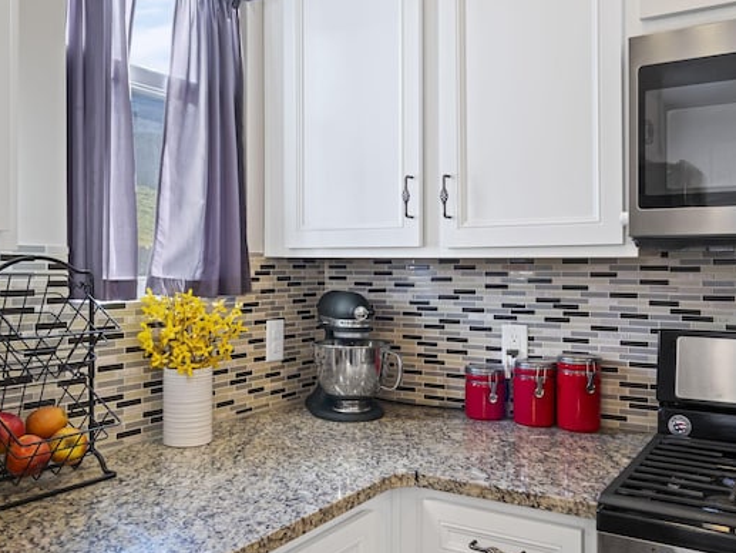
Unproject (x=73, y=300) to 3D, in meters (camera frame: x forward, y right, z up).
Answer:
(1.53, -0.65, -0.05)

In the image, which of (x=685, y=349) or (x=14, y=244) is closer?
(x=14, y=244)

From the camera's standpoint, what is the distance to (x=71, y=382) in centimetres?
154

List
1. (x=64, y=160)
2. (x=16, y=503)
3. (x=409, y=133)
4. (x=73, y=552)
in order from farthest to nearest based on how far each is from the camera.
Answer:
1. (x=409, y=133)
2. (x=64, y=160)
3. (x=16, y=503)
4. (x=73, y=552)

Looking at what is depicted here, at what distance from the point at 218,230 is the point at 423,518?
0.93m

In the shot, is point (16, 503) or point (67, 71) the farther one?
point (67, 71)

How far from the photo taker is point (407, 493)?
1.53m

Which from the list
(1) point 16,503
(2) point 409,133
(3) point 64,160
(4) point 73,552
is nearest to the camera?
(4) point 73,552

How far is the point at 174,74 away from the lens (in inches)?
71.2

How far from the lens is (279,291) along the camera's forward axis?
2.16 meters

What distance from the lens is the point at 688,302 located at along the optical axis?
1.78 metres

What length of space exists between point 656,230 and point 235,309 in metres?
1.01

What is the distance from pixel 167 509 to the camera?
1.25 meters

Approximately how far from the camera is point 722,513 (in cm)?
118

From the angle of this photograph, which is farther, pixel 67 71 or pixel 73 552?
pixel 67 71

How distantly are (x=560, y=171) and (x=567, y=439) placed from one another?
2.20 ft

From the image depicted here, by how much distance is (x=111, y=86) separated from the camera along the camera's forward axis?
1617mm

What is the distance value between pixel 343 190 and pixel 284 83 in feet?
1.28

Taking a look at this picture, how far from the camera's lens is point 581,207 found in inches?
63.0

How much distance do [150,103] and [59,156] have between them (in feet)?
1.29

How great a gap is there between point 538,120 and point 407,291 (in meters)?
0.76

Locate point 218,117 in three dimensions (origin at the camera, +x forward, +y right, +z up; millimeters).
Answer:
(1895, -411, 437)

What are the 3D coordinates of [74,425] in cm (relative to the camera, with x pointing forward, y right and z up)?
(156, -66, -33)
